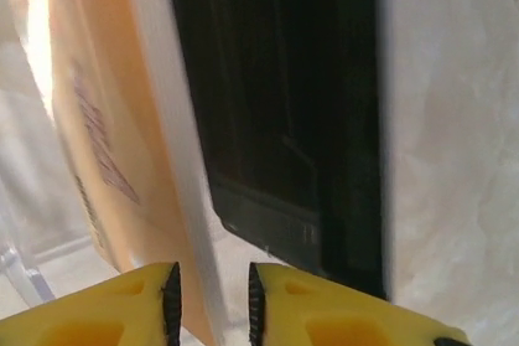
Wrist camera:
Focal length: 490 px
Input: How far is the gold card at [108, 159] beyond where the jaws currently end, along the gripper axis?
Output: 2.3 centimetres.
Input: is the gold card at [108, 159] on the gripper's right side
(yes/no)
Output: No.
